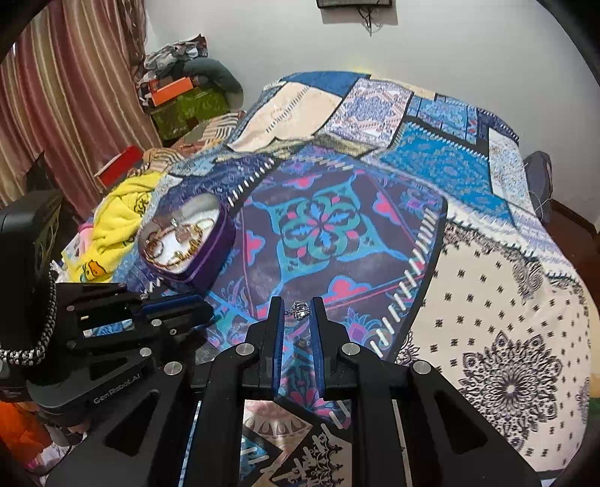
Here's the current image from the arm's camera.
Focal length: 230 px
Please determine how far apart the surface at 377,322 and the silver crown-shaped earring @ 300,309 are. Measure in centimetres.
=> 5.9 cm.
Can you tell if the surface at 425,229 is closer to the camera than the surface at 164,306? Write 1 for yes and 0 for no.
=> 0
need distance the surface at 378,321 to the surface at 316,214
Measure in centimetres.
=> 10.9 cm.
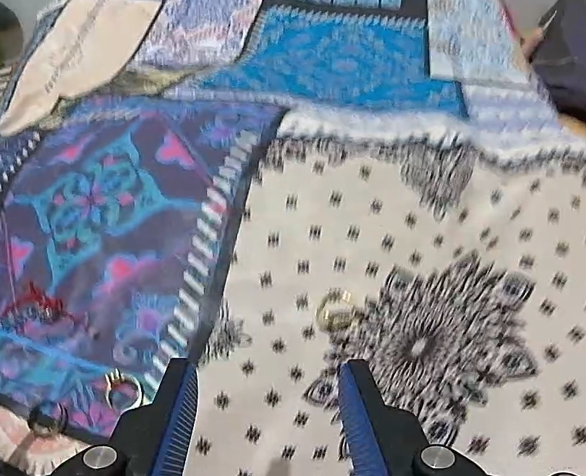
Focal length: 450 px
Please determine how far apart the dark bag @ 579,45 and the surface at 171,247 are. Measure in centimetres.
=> 133.1 cm.
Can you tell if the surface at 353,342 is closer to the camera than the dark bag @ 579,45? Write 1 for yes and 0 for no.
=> 1
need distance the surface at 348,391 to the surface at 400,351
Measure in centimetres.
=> 7.8 cm.
